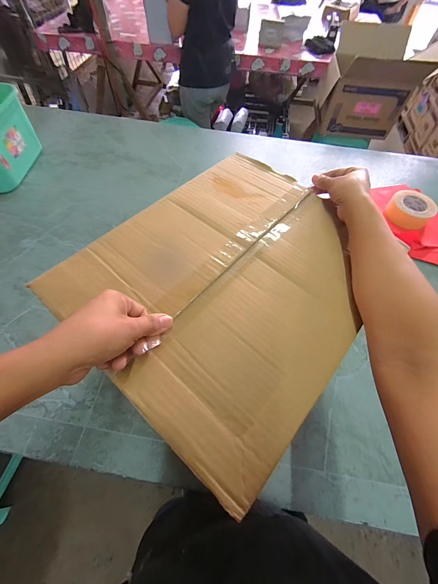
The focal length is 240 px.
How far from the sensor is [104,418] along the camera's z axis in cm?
50.2

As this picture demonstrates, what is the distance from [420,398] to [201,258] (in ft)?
0.858

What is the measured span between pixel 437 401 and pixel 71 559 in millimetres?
1641

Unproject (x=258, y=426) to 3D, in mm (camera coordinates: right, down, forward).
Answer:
(38, 130, 234)

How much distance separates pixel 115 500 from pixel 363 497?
3.921 ft

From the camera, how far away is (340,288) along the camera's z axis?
1.031ft

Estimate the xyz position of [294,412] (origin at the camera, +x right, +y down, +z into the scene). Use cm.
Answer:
(7.5, 11.9, 23.9)

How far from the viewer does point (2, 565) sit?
3.770 ft

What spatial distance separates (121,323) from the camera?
0.687ft

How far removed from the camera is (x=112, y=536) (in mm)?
1094

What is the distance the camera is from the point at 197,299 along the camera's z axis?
295 millimetres

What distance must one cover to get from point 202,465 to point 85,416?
40.3cm

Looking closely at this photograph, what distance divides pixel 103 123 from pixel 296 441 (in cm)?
145.0

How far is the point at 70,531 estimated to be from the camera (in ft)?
3.669

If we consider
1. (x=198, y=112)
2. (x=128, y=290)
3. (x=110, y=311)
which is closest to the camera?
(x=110, y=311)

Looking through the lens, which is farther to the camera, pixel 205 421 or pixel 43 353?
pixel 205 421

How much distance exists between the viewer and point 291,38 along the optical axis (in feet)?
5.717

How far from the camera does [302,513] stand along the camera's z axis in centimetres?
43.1

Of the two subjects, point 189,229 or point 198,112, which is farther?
point 198,112

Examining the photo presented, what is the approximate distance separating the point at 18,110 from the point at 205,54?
48.73 inches

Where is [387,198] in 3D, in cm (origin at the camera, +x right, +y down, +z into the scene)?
(59.5, -33.0, 85.3)

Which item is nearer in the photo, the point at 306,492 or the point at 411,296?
the point at 411,296

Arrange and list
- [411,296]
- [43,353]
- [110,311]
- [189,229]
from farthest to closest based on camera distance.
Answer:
[189,229], [411,296], [110,311], [43,353]
